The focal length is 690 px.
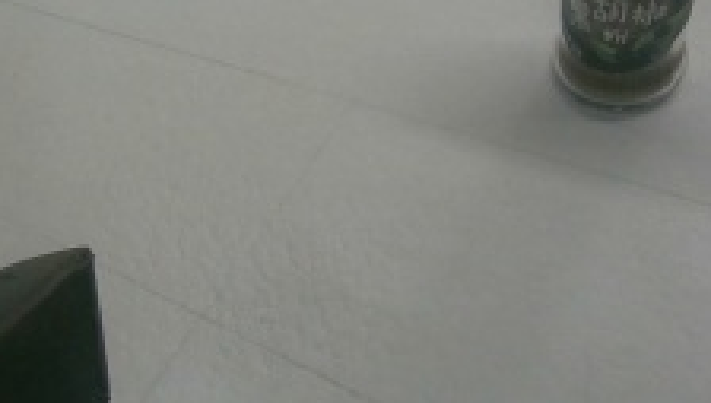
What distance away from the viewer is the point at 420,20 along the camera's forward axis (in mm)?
268

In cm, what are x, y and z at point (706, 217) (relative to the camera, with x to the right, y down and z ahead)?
(10.2, 0.5, 19.6)

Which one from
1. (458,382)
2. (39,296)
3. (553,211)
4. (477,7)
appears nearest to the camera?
(39,296)

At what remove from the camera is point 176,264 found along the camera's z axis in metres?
0.226

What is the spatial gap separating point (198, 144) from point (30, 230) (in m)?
0.067

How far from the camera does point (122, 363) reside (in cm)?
20.9

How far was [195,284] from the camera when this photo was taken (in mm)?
220

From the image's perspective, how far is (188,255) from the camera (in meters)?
0.227

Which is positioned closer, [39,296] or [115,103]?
[39,296]

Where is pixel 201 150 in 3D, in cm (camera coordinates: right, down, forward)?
(-5.5, -1.8, 25.2)

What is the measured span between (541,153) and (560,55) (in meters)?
0.033

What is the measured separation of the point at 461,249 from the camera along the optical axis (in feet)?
0.680

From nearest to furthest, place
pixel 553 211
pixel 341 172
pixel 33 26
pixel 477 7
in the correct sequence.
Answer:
pixel 553 211, pixel 341 172, pixel 477 7, pixel 33 26

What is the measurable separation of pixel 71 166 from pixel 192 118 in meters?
0.048

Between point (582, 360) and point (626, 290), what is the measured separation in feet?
0.080

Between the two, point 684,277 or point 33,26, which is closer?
point 684,277

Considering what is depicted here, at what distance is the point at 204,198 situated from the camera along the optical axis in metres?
0.240

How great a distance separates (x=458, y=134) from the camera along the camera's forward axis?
232mm

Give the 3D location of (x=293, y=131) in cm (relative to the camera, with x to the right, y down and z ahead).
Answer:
(-2.2, -2.5, 24.8)

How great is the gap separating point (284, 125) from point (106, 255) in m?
0.076

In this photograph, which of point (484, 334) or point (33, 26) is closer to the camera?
point (484, 334)

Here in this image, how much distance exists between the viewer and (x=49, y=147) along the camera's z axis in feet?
0.888

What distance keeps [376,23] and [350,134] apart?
0.184ft
